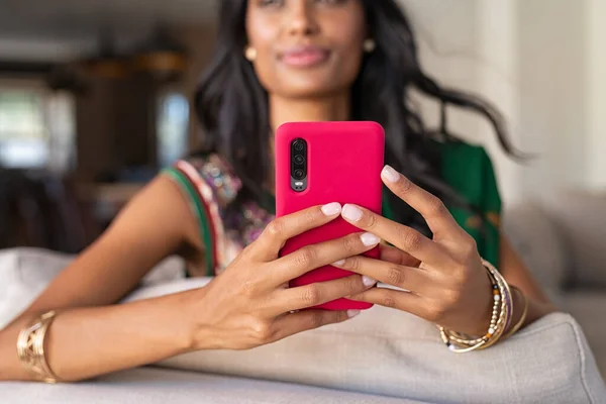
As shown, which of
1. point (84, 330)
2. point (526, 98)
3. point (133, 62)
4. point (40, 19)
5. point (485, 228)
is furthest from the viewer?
point (40, 19)

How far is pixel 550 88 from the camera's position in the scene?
397 cm

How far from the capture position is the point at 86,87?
28.9 ft

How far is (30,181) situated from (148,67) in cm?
157

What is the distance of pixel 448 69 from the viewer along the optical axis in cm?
425

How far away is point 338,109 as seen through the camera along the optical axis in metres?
1.27

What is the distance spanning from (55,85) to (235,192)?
7.28 metres

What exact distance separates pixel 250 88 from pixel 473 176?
447 mm

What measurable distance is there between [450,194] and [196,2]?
623 cm

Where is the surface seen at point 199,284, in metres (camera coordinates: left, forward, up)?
(0.12, 0.82, -0.10)

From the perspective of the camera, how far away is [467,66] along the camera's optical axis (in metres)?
4.25

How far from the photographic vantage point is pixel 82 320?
0.80 metres

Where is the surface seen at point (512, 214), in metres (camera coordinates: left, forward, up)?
(-0.69, 2.34, -0.04)

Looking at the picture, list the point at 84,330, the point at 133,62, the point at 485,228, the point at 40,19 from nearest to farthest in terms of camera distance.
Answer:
1. the point at 84,330
2. the point at 485,228
3. the point at 133,62
4. the point at 40,19

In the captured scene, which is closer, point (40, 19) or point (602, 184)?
point (602, 184)

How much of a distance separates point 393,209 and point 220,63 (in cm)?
44

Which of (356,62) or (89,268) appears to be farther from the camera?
(356,62)

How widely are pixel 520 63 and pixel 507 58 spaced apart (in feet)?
0.25

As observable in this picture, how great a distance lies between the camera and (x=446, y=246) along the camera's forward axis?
26.0 inches

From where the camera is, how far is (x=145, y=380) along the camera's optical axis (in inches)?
30.6

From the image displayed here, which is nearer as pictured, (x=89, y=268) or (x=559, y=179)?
(x=89, y=268)

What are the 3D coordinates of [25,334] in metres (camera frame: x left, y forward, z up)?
(0.31, 0.80, -0.15)

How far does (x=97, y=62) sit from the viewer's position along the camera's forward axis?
7.06 metres
